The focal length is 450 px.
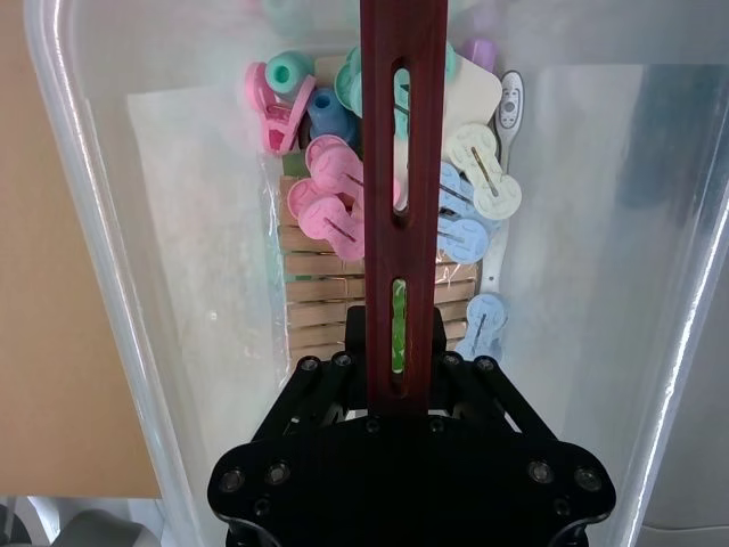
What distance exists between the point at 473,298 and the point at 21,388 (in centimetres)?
41.8

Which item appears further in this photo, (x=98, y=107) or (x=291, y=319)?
(x=291, y=319)

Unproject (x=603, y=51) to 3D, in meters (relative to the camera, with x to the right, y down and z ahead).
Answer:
(0.092, -0.085, 0.170)

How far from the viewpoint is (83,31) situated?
0.375ft

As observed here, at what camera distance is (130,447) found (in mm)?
441

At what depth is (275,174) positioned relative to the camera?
0.253 metres

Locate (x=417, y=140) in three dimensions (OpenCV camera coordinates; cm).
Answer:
(1.4, -3.3, 11.1)

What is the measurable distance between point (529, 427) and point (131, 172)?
0.475 feet

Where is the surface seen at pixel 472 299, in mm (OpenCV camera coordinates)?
(69, 16, 283)

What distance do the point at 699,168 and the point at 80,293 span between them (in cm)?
41.5

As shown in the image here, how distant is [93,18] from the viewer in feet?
0.377

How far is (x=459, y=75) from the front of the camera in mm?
222

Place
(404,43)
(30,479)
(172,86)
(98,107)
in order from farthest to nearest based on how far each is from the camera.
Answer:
(30,479)
(172,86)
(98,107)
(404,43)

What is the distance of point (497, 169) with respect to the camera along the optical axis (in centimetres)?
22.9

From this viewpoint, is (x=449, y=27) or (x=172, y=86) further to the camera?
(x=449, y=27)

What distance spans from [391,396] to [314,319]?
12.9 cm

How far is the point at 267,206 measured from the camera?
25.7cm

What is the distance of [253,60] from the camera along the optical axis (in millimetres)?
226

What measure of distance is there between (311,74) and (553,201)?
0.153 meters

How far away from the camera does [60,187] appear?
334 mm

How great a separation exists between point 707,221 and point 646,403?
6.5 cm

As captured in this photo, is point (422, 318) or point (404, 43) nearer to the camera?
point (404, 43)

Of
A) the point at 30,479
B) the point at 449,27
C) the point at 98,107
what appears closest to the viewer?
the point at 98,107
